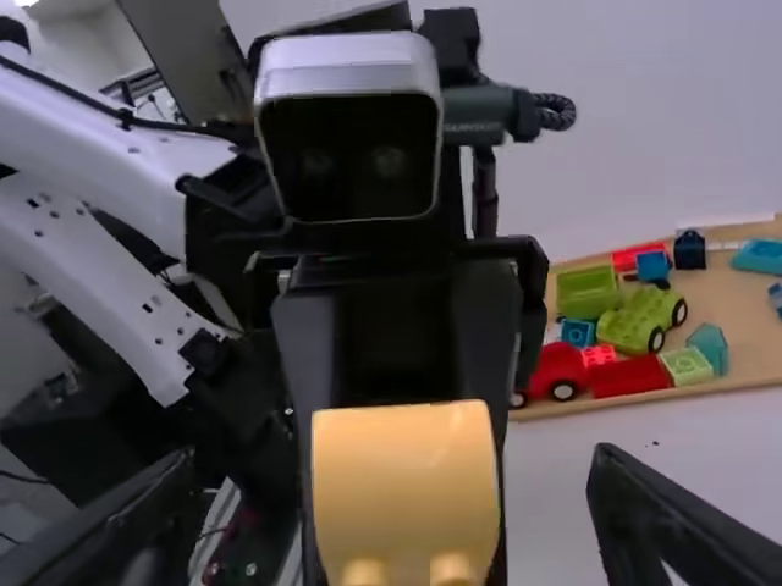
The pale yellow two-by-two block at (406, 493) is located 15 millimeters from the end effector's fingertips.
